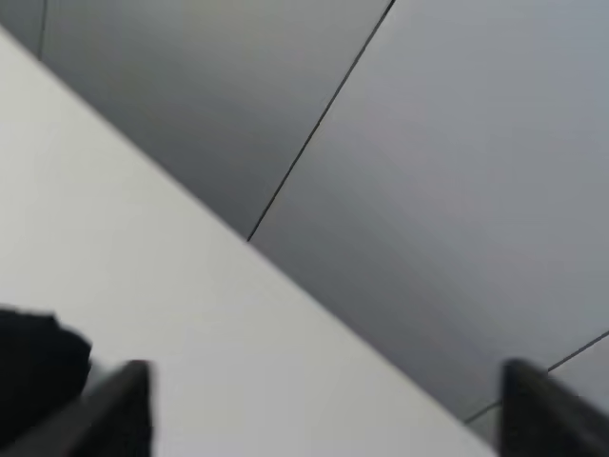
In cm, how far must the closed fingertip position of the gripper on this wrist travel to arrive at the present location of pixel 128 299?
46.5

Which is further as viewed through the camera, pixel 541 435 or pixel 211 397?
pixel 211 397

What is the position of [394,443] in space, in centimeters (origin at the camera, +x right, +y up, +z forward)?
(9.1, -22.1, 60.4)

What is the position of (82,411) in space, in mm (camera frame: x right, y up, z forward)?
(-37, -30, 95)

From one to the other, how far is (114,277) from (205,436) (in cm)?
17.1

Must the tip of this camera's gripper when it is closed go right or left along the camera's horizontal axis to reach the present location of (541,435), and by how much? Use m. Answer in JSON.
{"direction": "right", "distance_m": 0.037}

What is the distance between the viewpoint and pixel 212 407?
1.762ft

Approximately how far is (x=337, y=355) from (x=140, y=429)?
0.529 meters

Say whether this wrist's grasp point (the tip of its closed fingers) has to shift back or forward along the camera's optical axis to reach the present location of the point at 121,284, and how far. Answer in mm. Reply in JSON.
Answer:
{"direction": "forward", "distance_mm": 435}

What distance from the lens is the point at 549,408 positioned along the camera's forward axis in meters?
0.095

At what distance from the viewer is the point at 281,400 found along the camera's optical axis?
570 mm

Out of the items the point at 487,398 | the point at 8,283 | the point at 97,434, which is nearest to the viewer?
the point at 97,434

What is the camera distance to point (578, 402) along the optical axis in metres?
0.095

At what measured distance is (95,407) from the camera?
0.315ft

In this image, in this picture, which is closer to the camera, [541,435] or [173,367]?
[541,435]

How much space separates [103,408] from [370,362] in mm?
567

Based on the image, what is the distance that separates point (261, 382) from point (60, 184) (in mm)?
280

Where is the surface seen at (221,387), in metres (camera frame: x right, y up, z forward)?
(-0.081, -0.150, 0.550)

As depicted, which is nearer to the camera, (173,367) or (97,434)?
(97,434)

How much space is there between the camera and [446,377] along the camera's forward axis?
765mm

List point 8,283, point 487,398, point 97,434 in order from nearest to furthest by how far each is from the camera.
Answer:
point 97,434 < point 8,283 < point 487,398

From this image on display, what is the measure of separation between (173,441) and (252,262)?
0.203 metres

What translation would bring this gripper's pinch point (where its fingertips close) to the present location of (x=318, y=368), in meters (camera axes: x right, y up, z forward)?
(0.010, -0.116, 0.486)

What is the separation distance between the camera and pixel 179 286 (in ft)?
1.907

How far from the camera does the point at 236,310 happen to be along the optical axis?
59.7 centimetres

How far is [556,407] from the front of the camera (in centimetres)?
9.5

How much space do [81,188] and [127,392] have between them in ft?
1.737
